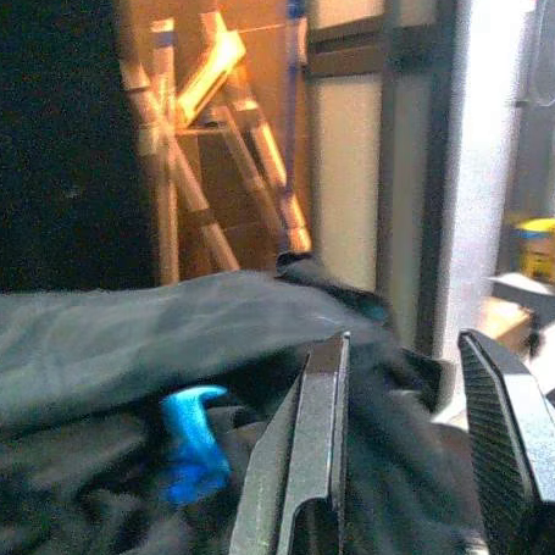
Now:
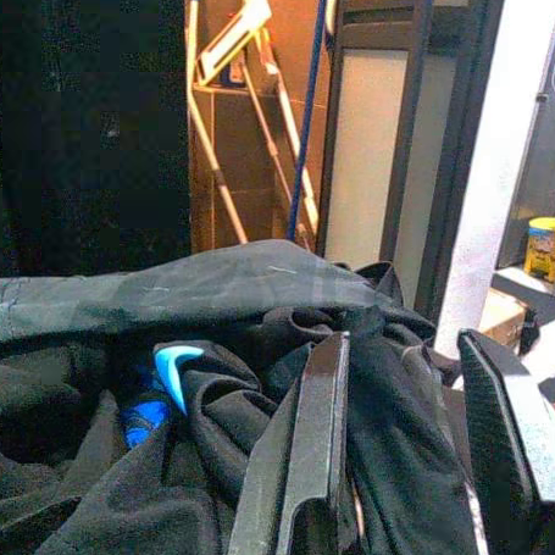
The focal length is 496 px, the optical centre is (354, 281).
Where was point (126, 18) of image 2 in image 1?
[75, 77]
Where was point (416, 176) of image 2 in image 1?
[402, 195]
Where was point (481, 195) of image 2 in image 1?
[470, 207]
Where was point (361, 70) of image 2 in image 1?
[335, 96]
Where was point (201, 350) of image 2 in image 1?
moved
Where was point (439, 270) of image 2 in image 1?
[436, 286]
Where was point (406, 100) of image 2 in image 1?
[383, 121]
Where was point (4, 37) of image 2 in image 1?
out of view
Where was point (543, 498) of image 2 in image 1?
on the gripper
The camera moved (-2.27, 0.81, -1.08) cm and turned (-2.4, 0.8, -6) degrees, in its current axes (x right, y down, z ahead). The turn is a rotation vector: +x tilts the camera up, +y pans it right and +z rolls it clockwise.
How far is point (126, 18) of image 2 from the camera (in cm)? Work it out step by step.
Match in image 1: (75, 77)
Lens distortion: small
Corrected for the turn = (75, 77) rotated by (2.4, -0.8, 6) degrees = (85, 21)
Shift in x = 85 − 126 = -41 px
Pixels from centre = 85 − 354 = -269 px
Depth = (focal length × move right − pixels from centre × move ahead) / shift = (496 × (-2.27) − (-269) × (-1.08)) / (-41) = (-1125.92 − 290.52) / (-41) = -1416.44 / (-41) = 34.5 cm
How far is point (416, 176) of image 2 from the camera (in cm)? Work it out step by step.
Match in image 1: (402, 195)
Lens distortion: small
Corrected for the turn = (402, 195) rotated by (2.4, -0.8, 6) degrees = (405, 179)
Shift in x = 405 − 416 = -11 px
Pixels from centre = 405 − 354 = 51 px
Depth = (focal length × move right − pixels from centre × move ahead) / shift = (496 × (-2.27) − 51 × (-1.08)) / (-11) = (-1125.92 − (-55.08)) / (-11) = -1070.84 / (-11) = 97.3 cm
